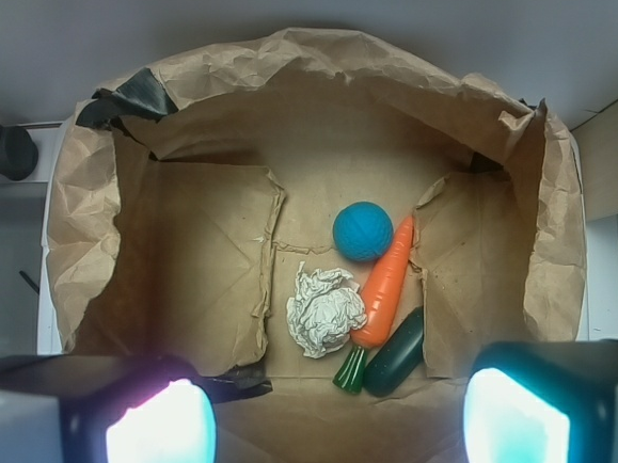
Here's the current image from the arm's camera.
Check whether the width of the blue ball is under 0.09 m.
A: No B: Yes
B
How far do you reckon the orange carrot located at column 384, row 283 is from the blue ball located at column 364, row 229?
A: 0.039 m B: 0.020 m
A
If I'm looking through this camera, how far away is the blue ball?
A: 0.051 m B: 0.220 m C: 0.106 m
B
